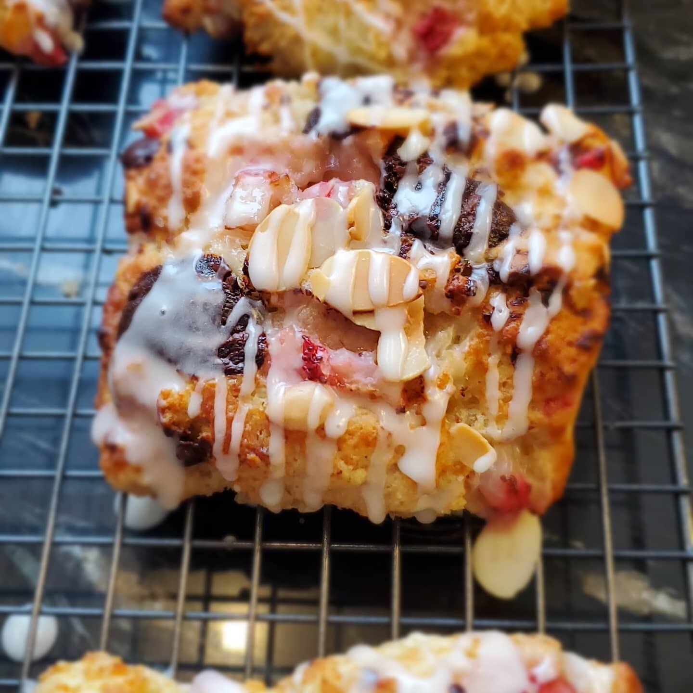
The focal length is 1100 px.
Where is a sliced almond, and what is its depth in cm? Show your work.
Position in the image: (365, 280)
Endpoints: (310, 282), (417, 279)
Apparent size = √((417 - 310)² + (282 - 279)²) = 107 px
Real size ≈ 1.8 cm
Depth = focal length · real size / apparent size = 1100 · 1.8 / 107 = 18.5 cm
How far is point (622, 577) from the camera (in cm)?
22.9
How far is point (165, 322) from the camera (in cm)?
19.5
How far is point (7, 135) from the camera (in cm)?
26.3
